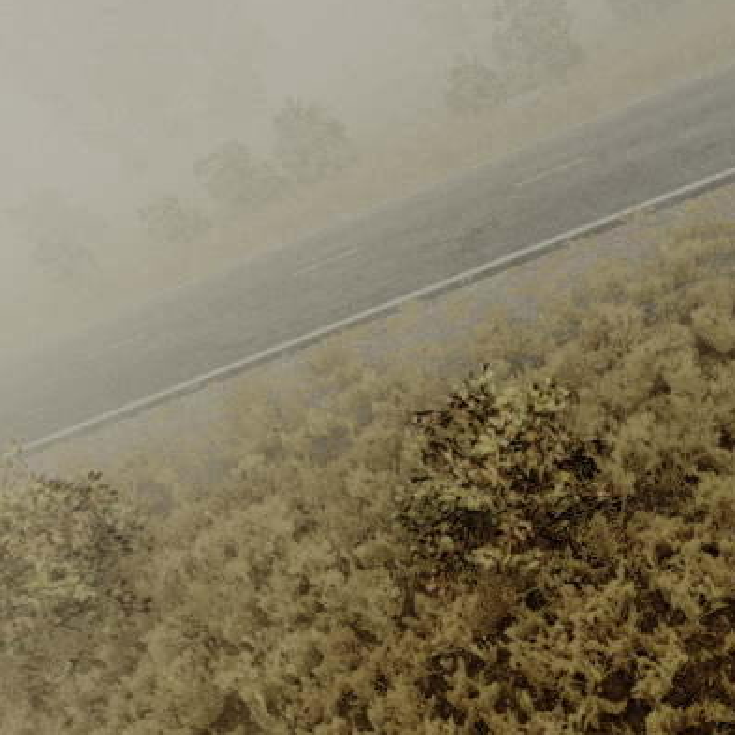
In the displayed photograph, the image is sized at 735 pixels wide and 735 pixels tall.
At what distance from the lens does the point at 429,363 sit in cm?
975

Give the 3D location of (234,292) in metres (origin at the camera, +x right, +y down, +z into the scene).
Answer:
(-3.36, -1.85, 16.02)

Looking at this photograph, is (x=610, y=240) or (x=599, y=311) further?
(x=610, y=240)

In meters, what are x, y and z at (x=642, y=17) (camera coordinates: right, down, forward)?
(12.30, -15.41, 27.20)

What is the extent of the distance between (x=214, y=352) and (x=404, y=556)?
26.0ft

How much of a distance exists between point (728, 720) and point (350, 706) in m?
3.19

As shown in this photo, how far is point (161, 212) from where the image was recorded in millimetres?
23420

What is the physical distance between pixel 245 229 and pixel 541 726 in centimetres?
2072

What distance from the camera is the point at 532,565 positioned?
4786 millimetres

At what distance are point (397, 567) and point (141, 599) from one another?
3.13 meters

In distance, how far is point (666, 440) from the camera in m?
5.82

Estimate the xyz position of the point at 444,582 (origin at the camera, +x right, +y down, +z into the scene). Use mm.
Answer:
(712, 1985, 5298)

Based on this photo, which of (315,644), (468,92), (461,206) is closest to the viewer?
(315,644)

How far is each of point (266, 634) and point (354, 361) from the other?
4.72 meters

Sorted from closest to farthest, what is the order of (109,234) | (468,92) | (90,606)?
(90,606), (468,92), (109,234)

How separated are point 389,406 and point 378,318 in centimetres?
346

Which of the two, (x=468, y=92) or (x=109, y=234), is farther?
(x=109, y=234)

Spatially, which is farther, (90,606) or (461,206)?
(461,206)

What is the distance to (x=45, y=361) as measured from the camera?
17265 mm

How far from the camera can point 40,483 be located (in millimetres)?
6636

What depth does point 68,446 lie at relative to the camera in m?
12.4
